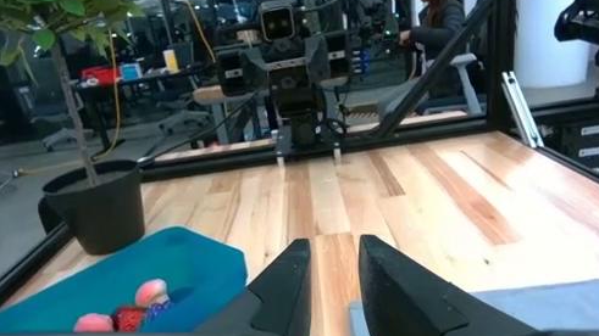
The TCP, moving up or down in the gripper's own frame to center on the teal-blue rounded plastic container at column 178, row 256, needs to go 16.1 cm down.
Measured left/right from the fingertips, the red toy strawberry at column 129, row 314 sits 15.5 cm left.
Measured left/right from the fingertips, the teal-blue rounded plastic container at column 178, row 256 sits 13.7 cm left.
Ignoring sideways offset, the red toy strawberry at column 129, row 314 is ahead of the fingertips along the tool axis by 18.6 cm.
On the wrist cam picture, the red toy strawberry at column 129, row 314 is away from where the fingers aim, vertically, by 16.7 cm down.
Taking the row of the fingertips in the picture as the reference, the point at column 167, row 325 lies below it.
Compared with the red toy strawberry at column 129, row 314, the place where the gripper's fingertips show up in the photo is higher.
